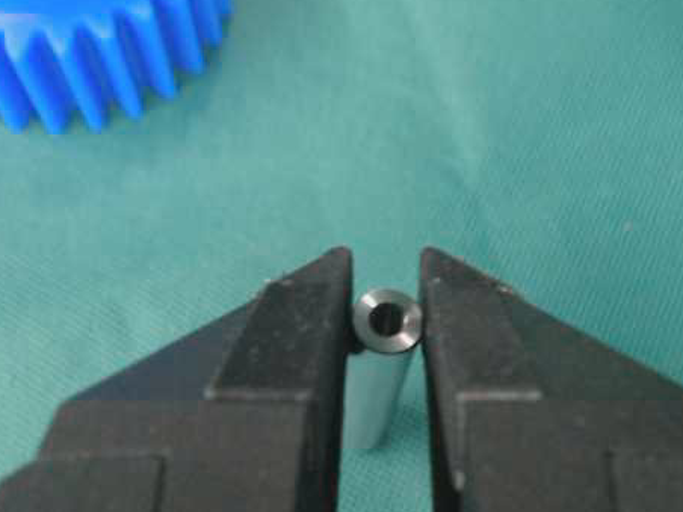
what depth is the point at column 262, row 487 at
3.3 inches

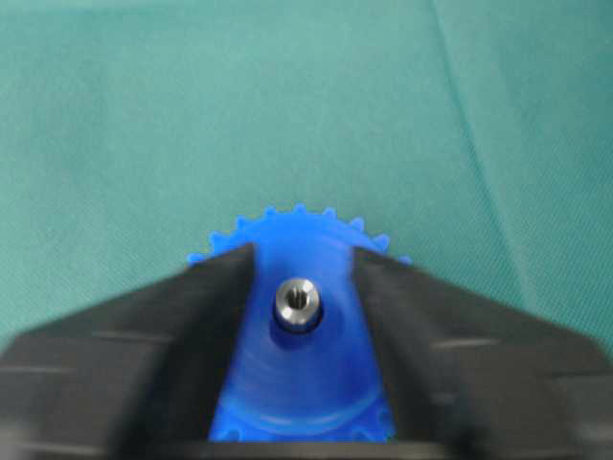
what depth is the gear at column 287, row 384 at
6.3 inches

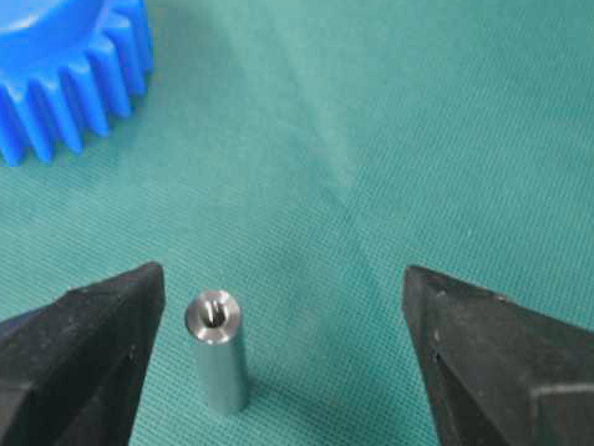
what depth is the shaft at column 217, row 353 at
6.6 inches

